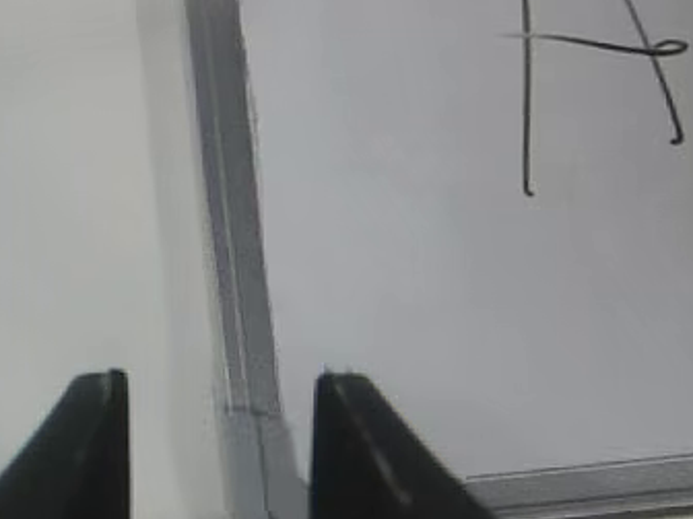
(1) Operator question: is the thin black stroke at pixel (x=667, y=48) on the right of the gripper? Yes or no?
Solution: yes
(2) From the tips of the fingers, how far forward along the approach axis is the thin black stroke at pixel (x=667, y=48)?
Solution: 22.6 centimetres more.
